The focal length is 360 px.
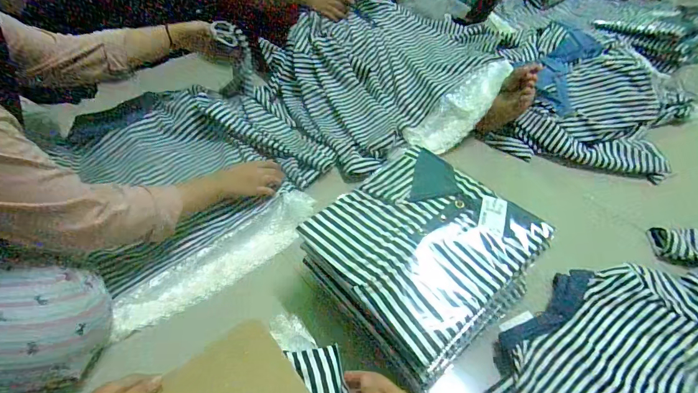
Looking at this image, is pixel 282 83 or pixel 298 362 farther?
pixel 282 83

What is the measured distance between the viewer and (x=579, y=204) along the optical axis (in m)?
0.81

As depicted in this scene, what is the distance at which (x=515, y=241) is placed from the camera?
0.50 m

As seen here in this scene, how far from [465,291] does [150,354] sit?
516mm

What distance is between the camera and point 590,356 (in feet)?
1.87

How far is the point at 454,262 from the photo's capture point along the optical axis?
0.50 meters

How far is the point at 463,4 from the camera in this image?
1240mm

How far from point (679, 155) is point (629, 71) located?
509 mm

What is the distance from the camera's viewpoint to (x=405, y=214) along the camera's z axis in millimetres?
545

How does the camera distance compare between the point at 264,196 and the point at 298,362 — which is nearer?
the point at 298,362

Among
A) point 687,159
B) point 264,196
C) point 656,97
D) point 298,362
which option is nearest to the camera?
point 298,362

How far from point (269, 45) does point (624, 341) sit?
1075mm

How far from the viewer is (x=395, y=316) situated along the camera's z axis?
0.46 m

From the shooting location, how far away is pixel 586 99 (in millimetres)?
884

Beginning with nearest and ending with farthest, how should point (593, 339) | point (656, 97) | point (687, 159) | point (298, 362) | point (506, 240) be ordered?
point (298, 362) < point (506, 240) < point (593, 339) < point (656, 97) < point (687, 159)

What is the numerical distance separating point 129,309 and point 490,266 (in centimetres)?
58.7

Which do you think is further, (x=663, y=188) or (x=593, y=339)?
(x=663, y=188)

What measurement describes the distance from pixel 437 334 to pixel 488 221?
0.588 feet

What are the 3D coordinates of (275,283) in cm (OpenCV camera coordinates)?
(-13.5, 16.1, 67.3)

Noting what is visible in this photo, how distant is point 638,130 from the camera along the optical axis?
2.787 ft

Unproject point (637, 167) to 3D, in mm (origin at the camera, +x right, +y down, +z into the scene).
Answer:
(645, -65, 817)

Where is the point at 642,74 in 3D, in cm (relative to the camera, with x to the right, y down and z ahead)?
(69.1, -28.6, 85.9)

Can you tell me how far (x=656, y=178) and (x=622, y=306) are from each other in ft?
1.20
